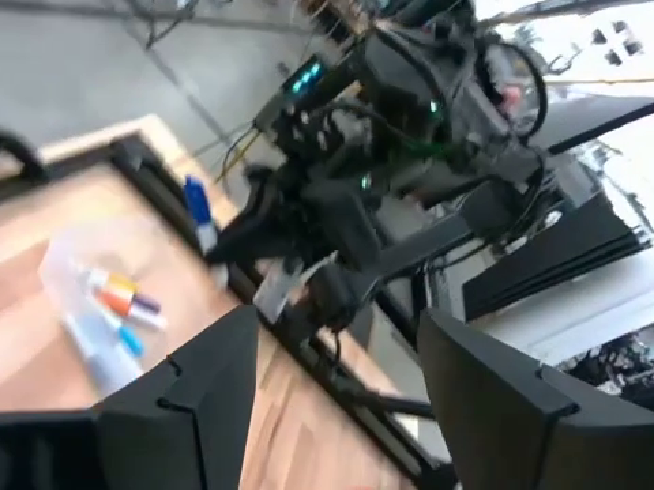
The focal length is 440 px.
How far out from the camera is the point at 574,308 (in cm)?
402.2

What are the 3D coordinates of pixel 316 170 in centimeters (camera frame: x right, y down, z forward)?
(-0.9, -6.1, 36.4)

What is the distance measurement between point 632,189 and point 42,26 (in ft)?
14.133

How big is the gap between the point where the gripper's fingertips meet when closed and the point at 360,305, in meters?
0.509

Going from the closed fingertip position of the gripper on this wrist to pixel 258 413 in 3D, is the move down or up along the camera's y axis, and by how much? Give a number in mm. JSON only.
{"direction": "down", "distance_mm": 194}

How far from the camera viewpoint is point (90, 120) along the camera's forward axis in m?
1.879

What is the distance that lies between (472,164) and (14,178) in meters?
0.450

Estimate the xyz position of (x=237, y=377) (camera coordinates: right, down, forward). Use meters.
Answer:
(-0.017, 0.025, 0.081)

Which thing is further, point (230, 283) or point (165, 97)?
point (165, 97)

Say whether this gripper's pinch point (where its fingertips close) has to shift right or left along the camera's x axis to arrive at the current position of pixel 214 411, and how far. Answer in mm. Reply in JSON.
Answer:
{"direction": "left", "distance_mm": 22}

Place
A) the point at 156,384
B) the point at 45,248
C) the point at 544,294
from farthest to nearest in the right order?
the point at 544,294 > the point at 45,248 > the point at 156,384

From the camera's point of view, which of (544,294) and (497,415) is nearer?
(497,415)

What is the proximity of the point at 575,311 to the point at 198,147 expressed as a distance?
3.510 metres

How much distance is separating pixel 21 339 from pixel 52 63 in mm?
1984

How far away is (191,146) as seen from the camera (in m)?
2.421

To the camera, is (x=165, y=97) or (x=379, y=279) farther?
(x=165, y=97)

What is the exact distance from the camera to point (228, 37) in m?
3.757

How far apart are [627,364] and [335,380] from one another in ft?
15.400

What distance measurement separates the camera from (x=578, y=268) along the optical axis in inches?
149.69

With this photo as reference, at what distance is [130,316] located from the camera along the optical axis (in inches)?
18.57

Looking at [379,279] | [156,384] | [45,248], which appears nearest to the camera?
[156,384]

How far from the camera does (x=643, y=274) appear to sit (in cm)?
373.7

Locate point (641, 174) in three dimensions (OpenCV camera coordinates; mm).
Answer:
(2607, -584, 3789)

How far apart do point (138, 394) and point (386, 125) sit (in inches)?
11.51

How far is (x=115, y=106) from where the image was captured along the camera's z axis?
2.071 metres

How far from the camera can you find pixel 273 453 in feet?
1.758

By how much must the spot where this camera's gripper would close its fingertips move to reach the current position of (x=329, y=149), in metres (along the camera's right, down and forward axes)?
(-0.003, -0.098, 0.248)
